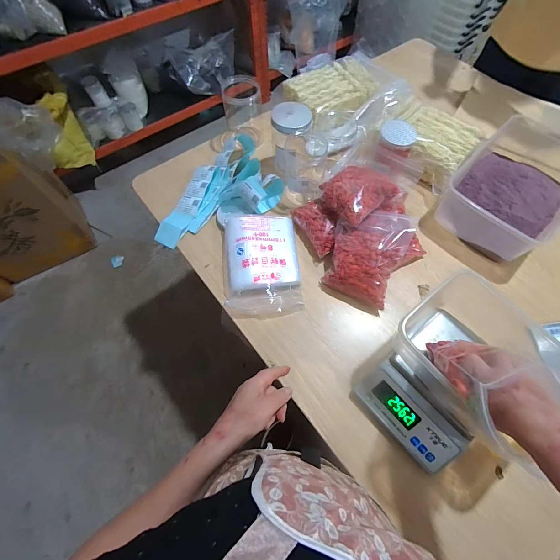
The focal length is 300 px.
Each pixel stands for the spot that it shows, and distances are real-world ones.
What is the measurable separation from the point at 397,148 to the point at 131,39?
4.879 ft

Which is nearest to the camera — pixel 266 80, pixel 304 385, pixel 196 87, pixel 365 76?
pixel 304 385

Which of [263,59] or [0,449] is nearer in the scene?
[0,449]

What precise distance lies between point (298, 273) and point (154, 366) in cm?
102.2

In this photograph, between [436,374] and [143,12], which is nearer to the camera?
[436,374]

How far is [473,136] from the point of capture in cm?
74.4

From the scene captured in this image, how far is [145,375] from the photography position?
1358 millimetres

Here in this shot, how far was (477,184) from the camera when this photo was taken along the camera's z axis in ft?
2.383

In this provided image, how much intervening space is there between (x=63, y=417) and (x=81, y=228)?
837 mm

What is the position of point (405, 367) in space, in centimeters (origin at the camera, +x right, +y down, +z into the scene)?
(22.9, 15.6, 52.0)

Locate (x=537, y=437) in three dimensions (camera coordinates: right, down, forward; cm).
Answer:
(26.9, 16.4, 29.4)

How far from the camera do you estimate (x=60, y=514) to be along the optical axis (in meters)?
1.176

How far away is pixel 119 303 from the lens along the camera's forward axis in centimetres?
146.1

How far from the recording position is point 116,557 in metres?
0.209

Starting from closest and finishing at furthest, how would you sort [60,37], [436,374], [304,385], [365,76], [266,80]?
[436,374] → [304,385] → [365,76] → [60,37] → [266,80]

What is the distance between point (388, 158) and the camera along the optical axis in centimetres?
68.4

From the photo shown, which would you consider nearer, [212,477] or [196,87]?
[212,477]

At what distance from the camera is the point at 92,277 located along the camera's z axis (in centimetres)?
150.4

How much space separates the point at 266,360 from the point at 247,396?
0.724ft

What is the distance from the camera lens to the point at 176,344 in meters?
1.416

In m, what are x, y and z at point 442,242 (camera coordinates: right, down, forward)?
(0.403, -0.093, 0.707)

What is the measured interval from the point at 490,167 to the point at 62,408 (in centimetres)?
176.9

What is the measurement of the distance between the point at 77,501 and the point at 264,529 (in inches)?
55.21
